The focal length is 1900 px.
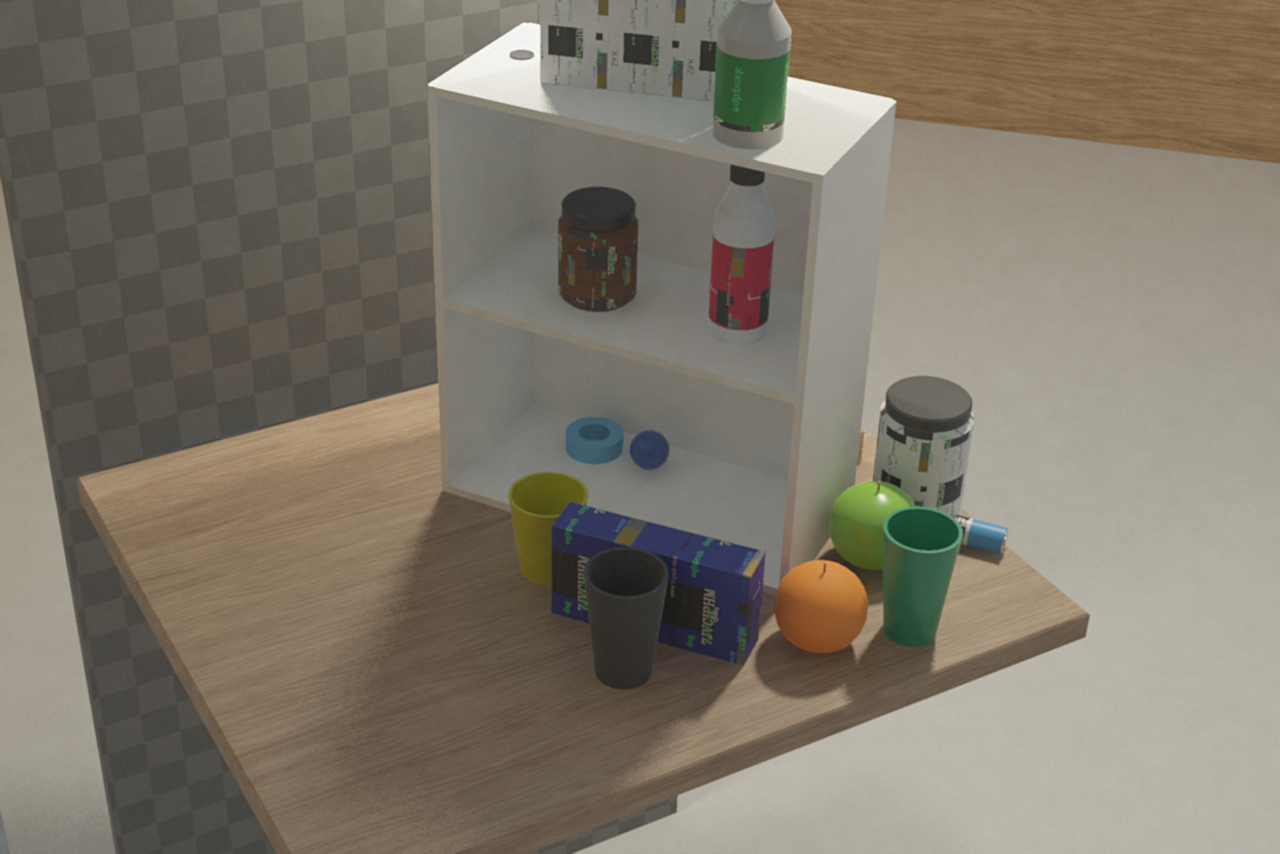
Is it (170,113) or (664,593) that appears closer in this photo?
(664,593)

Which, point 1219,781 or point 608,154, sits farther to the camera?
point 1219,781

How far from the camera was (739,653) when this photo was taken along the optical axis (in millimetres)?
1636

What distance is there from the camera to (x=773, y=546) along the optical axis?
1.78 metres

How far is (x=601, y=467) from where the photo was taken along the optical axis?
6.167 feet

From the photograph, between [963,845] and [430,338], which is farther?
[963,845]

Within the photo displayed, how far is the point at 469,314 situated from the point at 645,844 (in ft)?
3.72

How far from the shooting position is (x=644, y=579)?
1.61 meters

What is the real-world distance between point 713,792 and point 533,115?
1.38 m

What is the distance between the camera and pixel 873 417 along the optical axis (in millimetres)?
3568

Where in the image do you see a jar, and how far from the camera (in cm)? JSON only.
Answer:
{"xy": [597, 249], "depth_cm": 168.0}

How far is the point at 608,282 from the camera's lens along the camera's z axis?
1700 millimetres

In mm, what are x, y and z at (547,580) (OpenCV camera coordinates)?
(-84, 140, 1727)

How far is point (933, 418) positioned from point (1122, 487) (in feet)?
5.80

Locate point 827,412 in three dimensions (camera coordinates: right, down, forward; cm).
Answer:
(16.6, -1.3, 168.3)

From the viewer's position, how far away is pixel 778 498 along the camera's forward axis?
72.55 inches

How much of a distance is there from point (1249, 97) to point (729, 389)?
3.09m

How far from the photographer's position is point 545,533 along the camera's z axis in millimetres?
1690
